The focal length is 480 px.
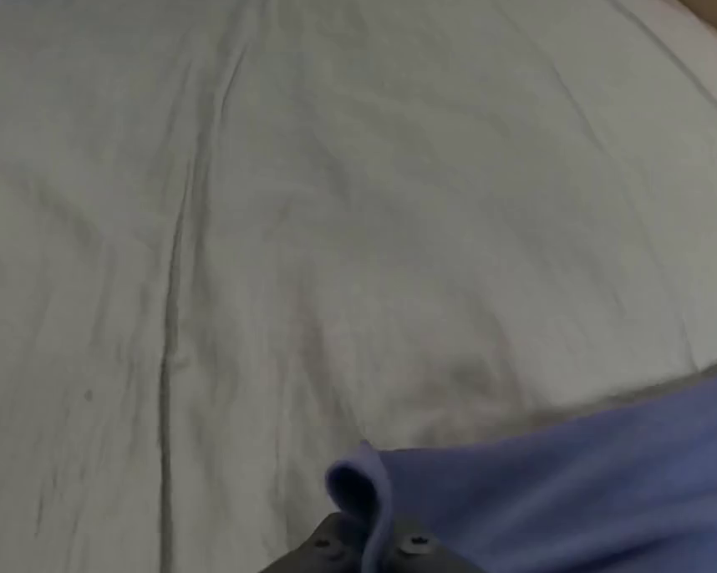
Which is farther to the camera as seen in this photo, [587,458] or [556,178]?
[556,178]

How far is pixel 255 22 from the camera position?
39.6 centimetres

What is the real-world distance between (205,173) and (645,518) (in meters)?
0.280

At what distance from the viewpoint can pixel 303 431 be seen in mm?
180

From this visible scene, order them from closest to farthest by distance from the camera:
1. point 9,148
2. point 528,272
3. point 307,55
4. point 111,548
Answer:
point 111,548 → point 528,272 → point 9,148 → point 307,55

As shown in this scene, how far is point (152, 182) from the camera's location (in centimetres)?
25.9

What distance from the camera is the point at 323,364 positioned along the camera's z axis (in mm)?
197

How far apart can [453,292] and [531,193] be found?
0.096 meters

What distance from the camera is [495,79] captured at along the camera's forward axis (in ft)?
1.161

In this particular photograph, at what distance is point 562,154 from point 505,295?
0.140 metres

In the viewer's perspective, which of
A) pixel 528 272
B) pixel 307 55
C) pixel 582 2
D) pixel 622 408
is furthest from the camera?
pixel 582 2

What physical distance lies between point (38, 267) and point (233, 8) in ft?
1.106

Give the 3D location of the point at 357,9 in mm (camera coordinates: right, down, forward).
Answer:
(-2, -276, 424)

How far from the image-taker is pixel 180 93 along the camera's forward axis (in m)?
0.318

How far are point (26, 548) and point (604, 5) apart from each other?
81.5 centimetres

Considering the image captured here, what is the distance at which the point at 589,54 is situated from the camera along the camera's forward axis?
0.417m

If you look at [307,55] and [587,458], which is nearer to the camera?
[587,458]

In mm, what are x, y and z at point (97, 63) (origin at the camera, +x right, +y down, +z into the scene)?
(-230, -201, 354)

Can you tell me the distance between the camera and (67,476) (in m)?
0.159

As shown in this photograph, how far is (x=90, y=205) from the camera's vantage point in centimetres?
24.7

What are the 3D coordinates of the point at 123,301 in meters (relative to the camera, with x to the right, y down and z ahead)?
(-0.112, 0.006, 0.209)

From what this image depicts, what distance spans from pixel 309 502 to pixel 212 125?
239 millimetres

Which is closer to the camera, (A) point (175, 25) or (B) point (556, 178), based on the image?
(B) point (556, 178)
